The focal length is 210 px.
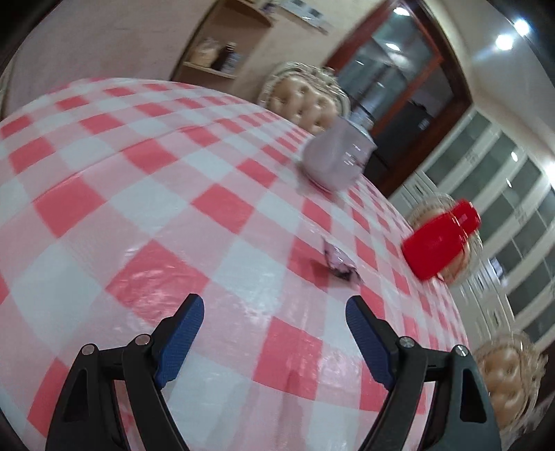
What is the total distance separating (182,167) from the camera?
210 mm

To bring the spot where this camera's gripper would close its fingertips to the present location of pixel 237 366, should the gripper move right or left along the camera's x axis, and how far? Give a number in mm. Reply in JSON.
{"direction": "left", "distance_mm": 23}

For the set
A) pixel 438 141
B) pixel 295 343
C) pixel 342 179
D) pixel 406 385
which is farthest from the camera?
pixel 438 141

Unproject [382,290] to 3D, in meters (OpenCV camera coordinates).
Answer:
(0.161, 0.077, 0.282)

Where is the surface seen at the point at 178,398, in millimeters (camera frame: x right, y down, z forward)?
(-52, 87, 83)

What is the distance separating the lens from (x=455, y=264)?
83.8 cm

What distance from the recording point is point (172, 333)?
0.246 feet

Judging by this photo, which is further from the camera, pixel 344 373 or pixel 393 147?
pixel 393 147

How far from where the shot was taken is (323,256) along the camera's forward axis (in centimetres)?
25.0

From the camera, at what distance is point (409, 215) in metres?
1.08

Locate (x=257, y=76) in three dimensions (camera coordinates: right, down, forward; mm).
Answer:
(-94, -893, 928)

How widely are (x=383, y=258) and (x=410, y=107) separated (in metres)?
2.73

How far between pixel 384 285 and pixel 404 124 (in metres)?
2.59

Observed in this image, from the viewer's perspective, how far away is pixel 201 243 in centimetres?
16.4

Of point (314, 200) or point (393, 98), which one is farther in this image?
point (393, 98)

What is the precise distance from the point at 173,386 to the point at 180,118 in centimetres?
35.2

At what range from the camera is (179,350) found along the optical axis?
0.257 ft

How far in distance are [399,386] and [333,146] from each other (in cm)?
34.9

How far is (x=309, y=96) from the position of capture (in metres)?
0.98

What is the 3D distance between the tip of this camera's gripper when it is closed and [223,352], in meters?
0.05

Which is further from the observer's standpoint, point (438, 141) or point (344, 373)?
point (438, 141)

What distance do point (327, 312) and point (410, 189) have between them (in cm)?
222.2

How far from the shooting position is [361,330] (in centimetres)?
9.1

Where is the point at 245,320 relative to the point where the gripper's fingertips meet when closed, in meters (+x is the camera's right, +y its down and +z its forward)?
(-0.020, 0.023, 0.011)

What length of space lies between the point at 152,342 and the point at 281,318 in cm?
11.0

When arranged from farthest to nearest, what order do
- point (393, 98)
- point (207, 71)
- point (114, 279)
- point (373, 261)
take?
point (393, 98) > point (207, 71) > point (373, 261) > point (114, 279)

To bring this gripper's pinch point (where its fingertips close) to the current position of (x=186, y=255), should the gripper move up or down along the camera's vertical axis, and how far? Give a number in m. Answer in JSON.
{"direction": "up", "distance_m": 0.022}
